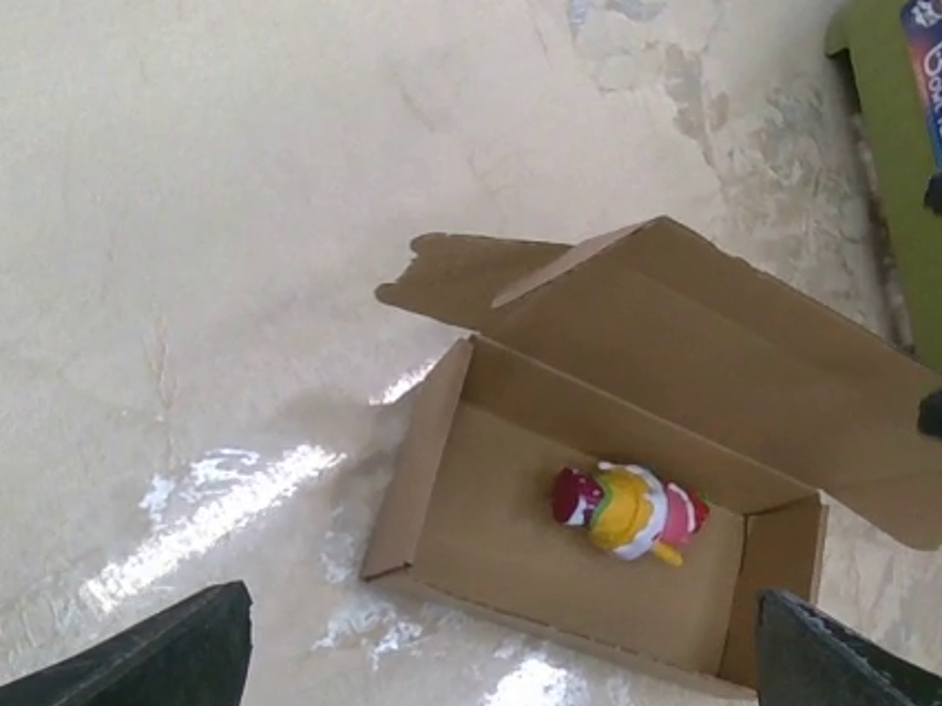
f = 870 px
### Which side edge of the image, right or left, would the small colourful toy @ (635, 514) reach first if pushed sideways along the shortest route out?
Right.

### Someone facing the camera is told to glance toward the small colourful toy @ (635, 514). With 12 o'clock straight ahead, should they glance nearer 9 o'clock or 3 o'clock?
9 o'clock.

